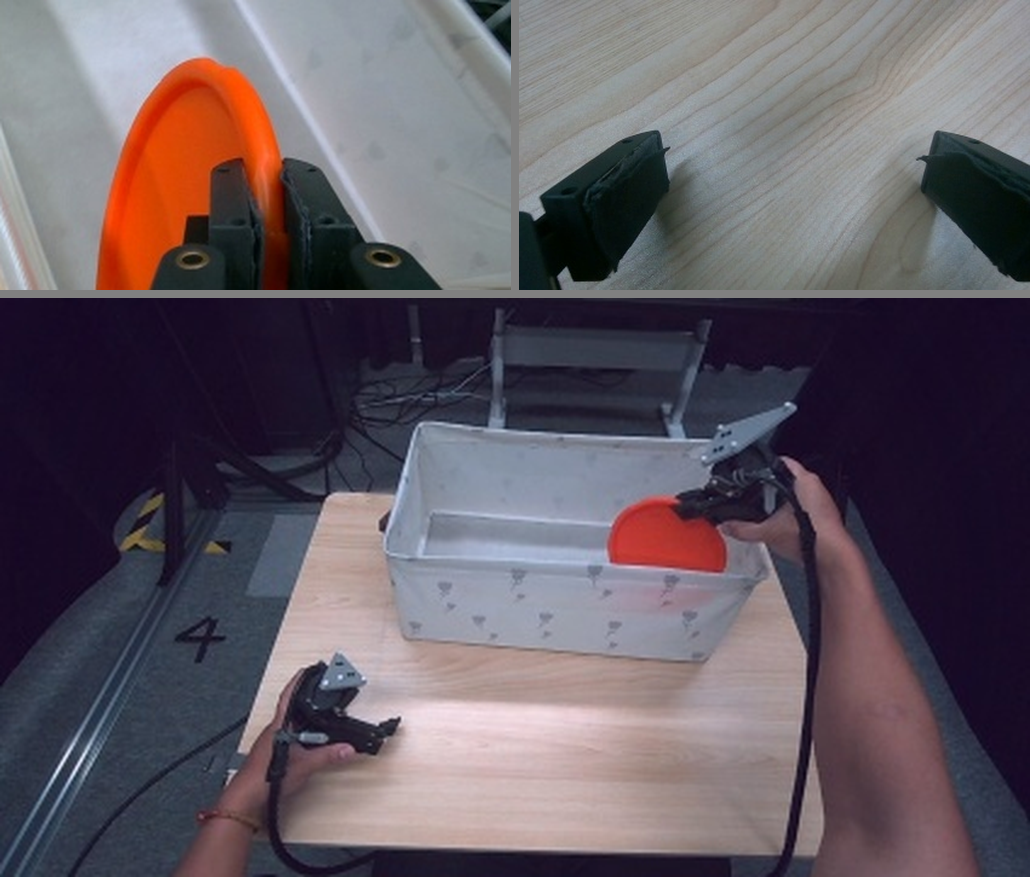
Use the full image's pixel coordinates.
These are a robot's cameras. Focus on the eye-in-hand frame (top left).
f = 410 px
I'm wondering how far the spot at column 55, row 119 is from the spot at column 79, row 2. Give it in inches.
Answer: Roughly 4.9 inches in a straight line.
Could you estimate how far the spot at column 55, row 119 is from the camera? Give it in inches.
Answer: Approximately 13.1 inches.
Is distance camera to the spot at column 404, row 285 smaller than 1 inch? Answer yes or no.
Answer: No
How far is the spot at column 211, row 274 located from the spot at column 218, row 210? Give it in inches.
Answer: roughly 0.8 inches
does the spot at column 79, row 2 exceed 30 inches in distance from the camera
Answer yes or no.
Answer: No
Tell me the distance from the viewpoint to the spot at column 218, row 210. Give it in inches.
Answer: The spot at column 218, row 210 sits about 3.3 inches away.
Distance of the spot at column 256, row 85 relative to the spot at column 233, row 106? Give it in inches.
Answer: About 11.1 inches apart.
So how far away from us is the spot at column 256, row 85 in this picture? Give it in inches.
Answer: Its depth is about 16.2 inches.
